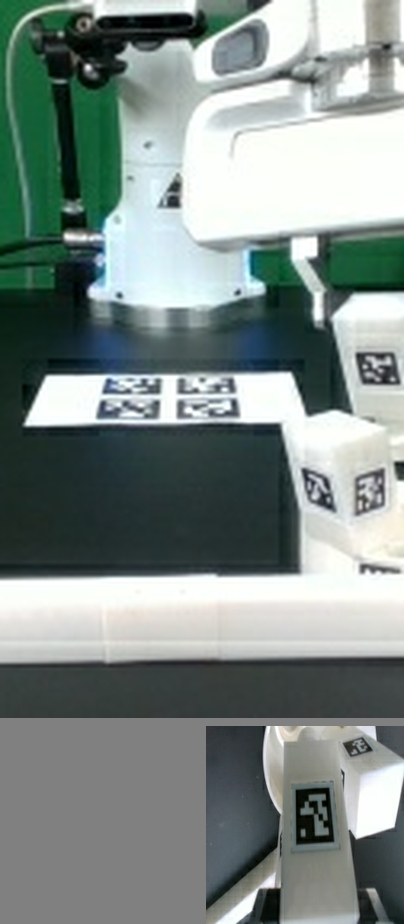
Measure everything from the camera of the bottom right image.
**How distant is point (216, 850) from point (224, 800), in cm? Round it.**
Roughly 6 cm in a straight line.

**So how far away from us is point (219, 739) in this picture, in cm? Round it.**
About 17 cm.

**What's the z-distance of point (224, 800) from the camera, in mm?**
193 mm.

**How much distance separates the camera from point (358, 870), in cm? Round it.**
29 cm, roughly.

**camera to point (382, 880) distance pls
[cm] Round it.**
The camera is 32 cm from point (382, 880).

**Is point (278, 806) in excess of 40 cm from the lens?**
No.

